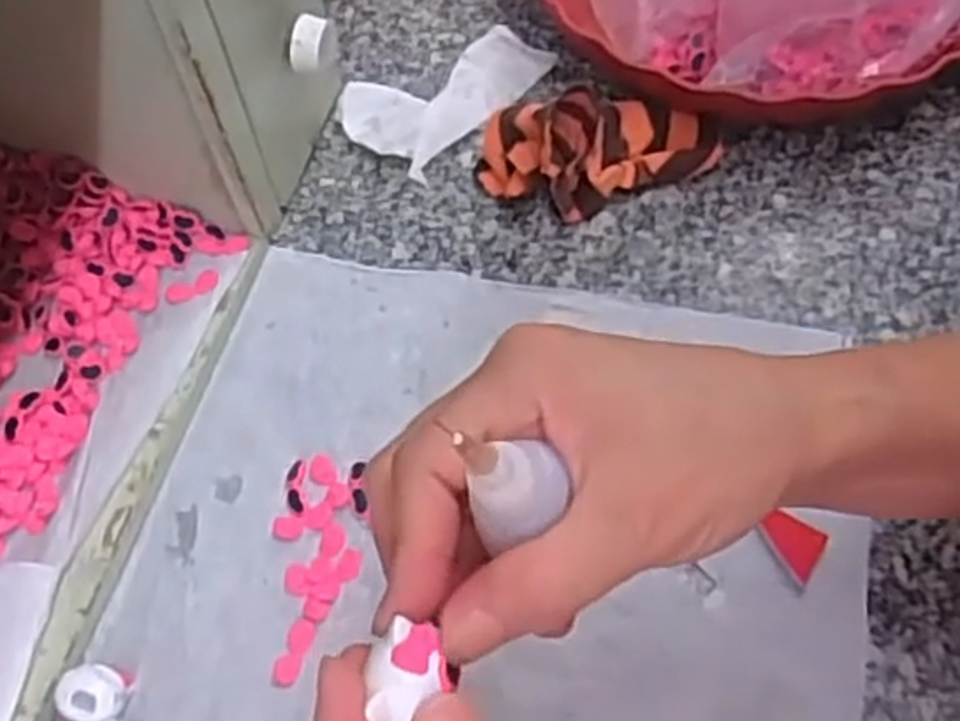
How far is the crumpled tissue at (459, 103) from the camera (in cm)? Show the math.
Edges: (363, 148), (508, 27)
Actual size ≈ 9.6 cm
Apparent size = sqrt((508 - 363)^2 + (148 - 27)^2) = 189 px
Focal length ≈ 1090 px
Depth = focal length * actual size / apparent size = 1090 * 9.6 / 189 = 55.4 cm
